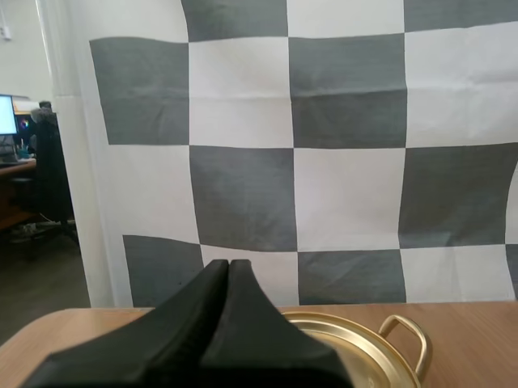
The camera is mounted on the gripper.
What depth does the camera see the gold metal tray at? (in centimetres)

The gold metal tray appears at a camera distance of 27.3cm.

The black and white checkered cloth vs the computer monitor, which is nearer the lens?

Checking the black and white checkered cloth against the computer monitor, the one with less depth is the black and white checkered cloth.

